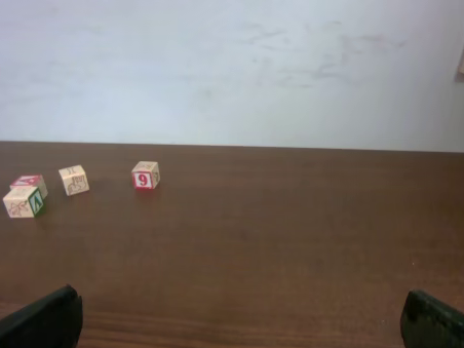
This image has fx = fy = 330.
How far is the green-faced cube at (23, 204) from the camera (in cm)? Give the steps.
Real size ≈ 3.9 cm
Edge pixels: (23, 186), (23, 217)
Size in the image = 217 - 186 = 31 px
Distance = focal length × real size / size in the image = 330 × 3.9 / 31 = 41.5 cm
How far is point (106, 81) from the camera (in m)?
0.583
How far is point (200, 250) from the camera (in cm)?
37.3
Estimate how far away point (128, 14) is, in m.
0.529
